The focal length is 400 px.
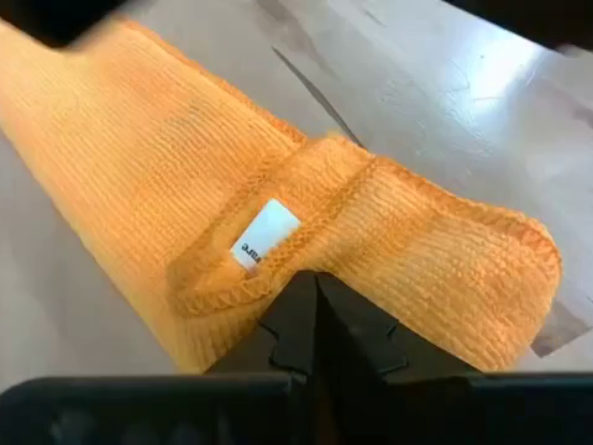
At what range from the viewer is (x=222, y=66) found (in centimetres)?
18.1

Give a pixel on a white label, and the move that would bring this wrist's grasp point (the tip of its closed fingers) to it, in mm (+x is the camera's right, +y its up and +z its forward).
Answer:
(264, 233), offset (-17, 16, 9)

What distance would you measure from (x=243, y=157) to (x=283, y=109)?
0.114ft

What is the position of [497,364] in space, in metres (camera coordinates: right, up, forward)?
(0.046, -0.032, 0.093)

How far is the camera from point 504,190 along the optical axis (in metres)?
0.130

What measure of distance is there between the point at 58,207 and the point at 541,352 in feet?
0.498

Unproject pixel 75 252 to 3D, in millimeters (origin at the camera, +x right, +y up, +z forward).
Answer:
(-71, -10, 127)

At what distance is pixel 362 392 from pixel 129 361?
6.9 centimetres

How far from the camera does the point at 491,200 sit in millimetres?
128

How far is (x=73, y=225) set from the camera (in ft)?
0.426

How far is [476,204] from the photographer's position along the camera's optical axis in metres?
0.113

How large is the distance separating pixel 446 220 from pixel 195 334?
75 mm

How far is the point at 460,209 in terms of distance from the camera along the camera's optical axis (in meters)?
0.113

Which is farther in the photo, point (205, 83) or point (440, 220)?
point (205, 83)

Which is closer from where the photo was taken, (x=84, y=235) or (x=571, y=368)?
(x=571, y=368)

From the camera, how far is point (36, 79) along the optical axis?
166mm

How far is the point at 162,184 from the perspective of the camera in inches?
5.24

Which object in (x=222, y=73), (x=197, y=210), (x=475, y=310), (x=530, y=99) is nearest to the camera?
(x=475, y=310)
